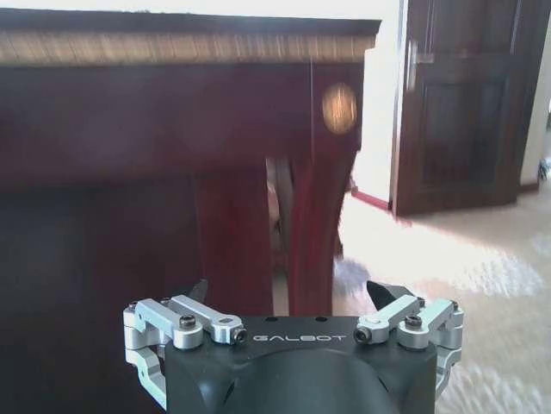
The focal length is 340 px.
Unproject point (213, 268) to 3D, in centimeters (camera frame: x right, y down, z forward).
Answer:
(-14.8, 15.3, 87.9)

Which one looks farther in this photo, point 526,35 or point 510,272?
point 526,35

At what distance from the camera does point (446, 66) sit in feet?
5.92

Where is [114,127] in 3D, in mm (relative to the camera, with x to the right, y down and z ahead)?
(-150, -80, 322)

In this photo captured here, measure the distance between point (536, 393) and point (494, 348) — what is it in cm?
16.0

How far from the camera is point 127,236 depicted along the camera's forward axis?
753 millimetres

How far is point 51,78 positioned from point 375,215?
82.15 inches

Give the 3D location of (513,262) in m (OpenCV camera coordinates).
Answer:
(1.107, 0.240, 1.516)

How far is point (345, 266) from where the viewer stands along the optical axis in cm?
156.3

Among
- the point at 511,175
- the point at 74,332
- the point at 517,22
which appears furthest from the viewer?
the point at 511,175

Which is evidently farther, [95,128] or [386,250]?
[386,250]

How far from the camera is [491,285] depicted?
1340mm

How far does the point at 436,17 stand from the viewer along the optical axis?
1.72 meters

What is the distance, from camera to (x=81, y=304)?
713 mm

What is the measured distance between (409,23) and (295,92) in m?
1.73

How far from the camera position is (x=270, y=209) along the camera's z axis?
1.25 m

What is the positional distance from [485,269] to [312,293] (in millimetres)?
1272

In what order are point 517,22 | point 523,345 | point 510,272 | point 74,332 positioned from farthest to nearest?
point 517,22 > point 510,272 > point 523,345 > point 74,332

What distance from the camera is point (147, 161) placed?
343 millimetres

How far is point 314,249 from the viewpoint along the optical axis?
20.54 inches

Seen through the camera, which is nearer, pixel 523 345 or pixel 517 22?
pixel 523 345

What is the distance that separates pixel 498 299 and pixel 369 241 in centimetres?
67.2

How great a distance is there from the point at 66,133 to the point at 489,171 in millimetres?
2381
